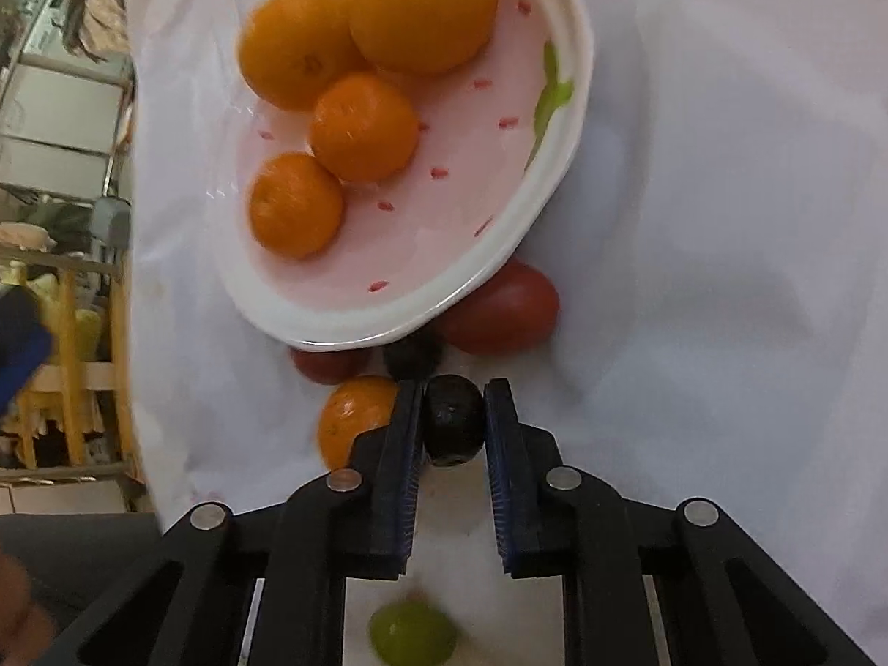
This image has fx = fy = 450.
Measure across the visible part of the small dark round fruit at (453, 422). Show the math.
Real size: about 2.4 cm
Endpoints: (453, 375), (453, 465)
Size in pixels = 465 - 375 = 90 px
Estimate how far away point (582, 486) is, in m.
0.075
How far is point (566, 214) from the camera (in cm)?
13.7
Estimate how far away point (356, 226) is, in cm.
18.8
